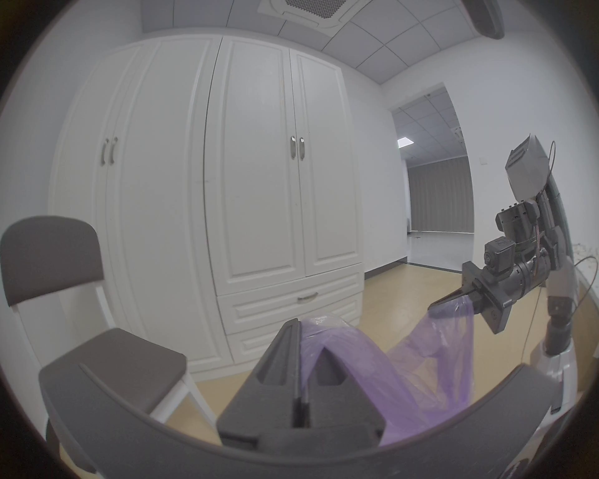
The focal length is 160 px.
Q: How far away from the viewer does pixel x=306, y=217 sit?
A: 0.728 m.
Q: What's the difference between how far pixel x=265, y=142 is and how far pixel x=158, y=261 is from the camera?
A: 0.148 m.
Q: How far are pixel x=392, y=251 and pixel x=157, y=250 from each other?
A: 2.329 m.
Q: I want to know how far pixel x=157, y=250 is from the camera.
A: 0.462 m.
